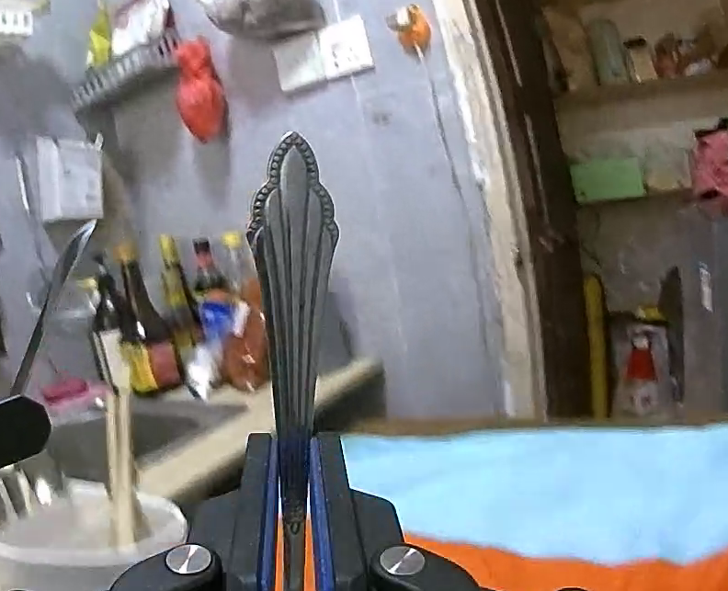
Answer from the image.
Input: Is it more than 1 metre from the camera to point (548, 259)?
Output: Yes
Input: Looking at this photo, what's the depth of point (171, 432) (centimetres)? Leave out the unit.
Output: 81.5
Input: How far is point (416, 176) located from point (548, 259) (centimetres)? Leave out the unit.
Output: 81.4
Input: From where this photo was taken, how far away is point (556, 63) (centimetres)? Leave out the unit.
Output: 184.2
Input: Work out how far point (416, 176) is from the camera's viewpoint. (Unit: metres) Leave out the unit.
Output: 0.856
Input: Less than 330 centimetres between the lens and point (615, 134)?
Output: Yes
